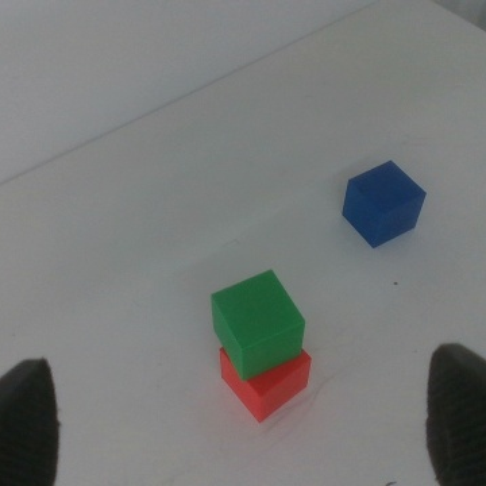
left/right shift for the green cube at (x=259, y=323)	0.7 in right.
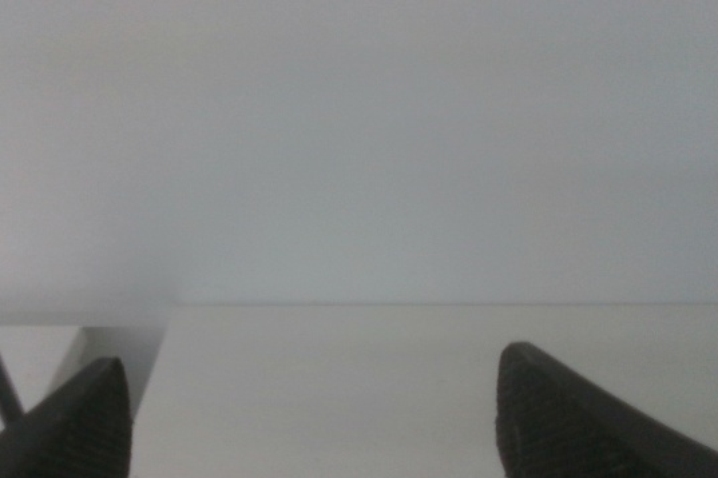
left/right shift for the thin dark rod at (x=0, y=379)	9.2 in left.
